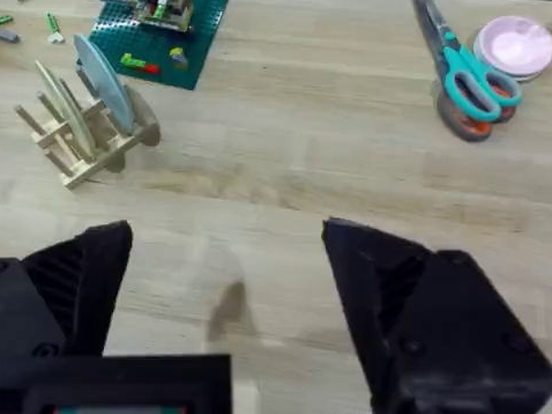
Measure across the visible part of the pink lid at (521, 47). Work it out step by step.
True size ≈ 8.1 cm
Edge pixels: (484, 26), (549, 63)
Size in pixels = √((549 - 484)² + (63 - 26)²) = 75 px
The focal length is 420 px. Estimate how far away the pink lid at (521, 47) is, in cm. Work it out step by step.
Depth = focal length × true size / size in pixels = 420 × 8.1 / 75 = 45.4 cm
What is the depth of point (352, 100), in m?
0.498
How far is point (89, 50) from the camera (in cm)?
41.0
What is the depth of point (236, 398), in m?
0.401
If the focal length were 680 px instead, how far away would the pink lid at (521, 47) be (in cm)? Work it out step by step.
Depth = focal length × true size / size in pixels = 680 × 8.1 / 75 = 73.4 cm
